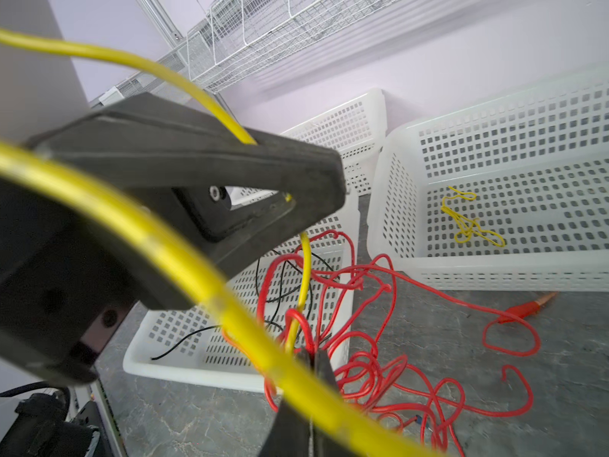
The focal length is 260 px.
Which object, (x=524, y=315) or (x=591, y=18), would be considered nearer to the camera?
(x=524, y=315)

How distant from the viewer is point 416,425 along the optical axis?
0.254m

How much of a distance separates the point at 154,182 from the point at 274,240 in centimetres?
3.9

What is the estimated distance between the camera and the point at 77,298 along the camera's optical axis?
82mm

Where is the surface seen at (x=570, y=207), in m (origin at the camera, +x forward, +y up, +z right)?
(0.300, 0.024, 0.320)

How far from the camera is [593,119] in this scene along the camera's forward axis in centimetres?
31.5

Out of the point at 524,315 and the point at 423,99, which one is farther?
the point at 423,99

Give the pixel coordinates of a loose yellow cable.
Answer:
(468, 227)

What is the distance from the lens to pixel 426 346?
293mm

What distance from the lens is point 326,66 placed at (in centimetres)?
58.7

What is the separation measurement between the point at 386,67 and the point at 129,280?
0.588 m

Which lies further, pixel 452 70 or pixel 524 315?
pixel 452 70

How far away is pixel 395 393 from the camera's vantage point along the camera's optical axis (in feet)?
0.917

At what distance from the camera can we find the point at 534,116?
0.333 meters

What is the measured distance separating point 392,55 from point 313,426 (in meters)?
0.597

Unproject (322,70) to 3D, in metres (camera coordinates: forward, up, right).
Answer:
(0.600, 0.355, 0.045)

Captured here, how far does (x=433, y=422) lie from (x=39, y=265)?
0.309 meters

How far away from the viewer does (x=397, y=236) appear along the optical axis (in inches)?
12.99
